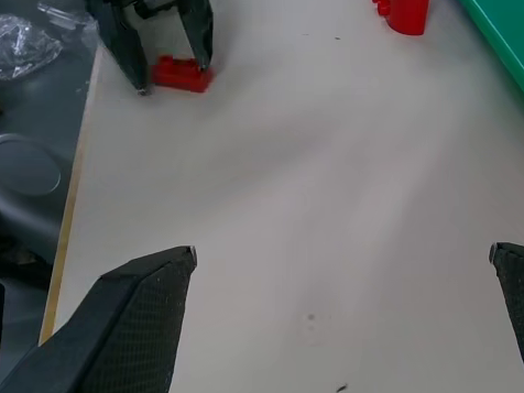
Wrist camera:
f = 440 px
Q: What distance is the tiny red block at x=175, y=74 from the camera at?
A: 246 mm
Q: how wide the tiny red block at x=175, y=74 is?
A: 17 mm
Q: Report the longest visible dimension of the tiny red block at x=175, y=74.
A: 33 mm
